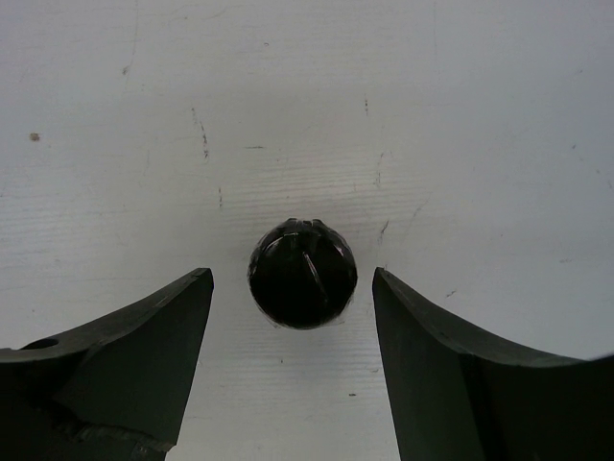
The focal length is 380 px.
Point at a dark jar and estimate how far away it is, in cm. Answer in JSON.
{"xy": [302, 274], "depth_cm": 13.7}
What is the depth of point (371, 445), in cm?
25.0
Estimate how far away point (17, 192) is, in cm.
24.5
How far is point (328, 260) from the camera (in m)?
0.14
